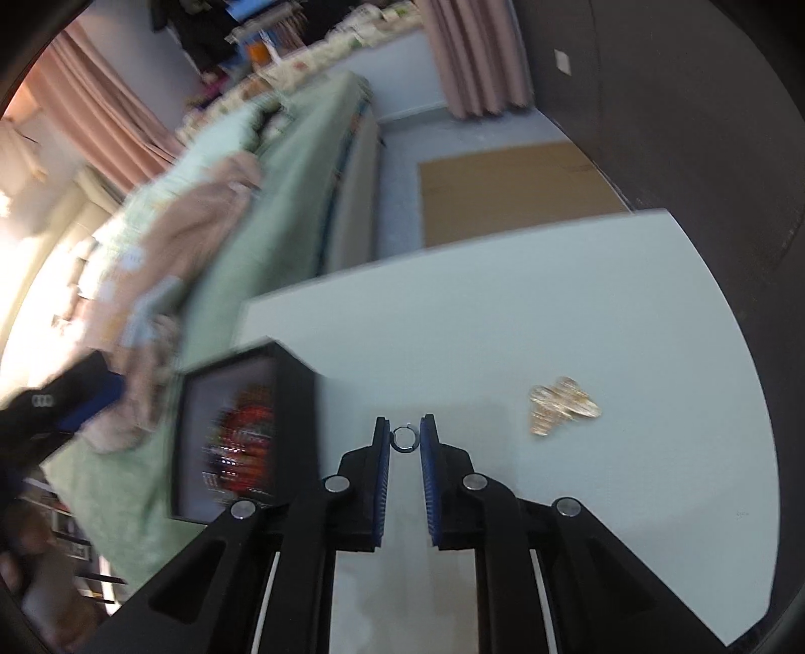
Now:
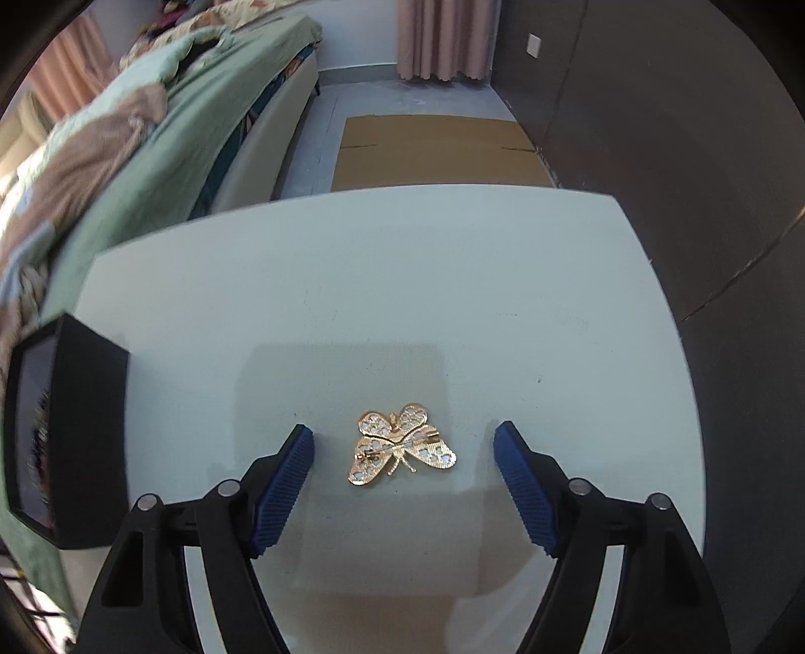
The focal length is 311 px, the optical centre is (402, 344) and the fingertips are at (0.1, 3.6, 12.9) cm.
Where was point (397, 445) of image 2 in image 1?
[560, 405]
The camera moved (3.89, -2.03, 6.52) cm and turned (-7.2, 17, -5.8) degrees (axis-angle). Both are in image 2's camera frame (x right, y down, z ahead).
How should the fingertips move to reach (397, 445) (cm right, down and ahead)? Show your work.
Match in image 1: (560, 405)
Lens distortion: large, but it has little effect on this depth
With the camera's turn undone = (560, 405) rotated by (7.2, -17, 5.8) degrees = (451, 371)
Parallax in y = 371 - 445 = -74 px
Pixels from centre = 371 - 344 = 27 px
Depth = (focal length * move down - pixels from centre * move ahead) / parallax = (311 * (-2.03) - 27 * 6.52) / (-74) = (-631.33 - 176.04) / (-74) = -807.37 / (-74) = 10.9 cm
Right of the camera: about -0.2 cm
Down from the camera: about 3.7 cm
From the fingertips = (right, down, depth) - fingertips = (-0.2, 3.7, 10.9) - (0.1, 3.6, 12.9) = (-0.3, 0.1, -2.0) cm
Would closing now pinch that exact spot? yes
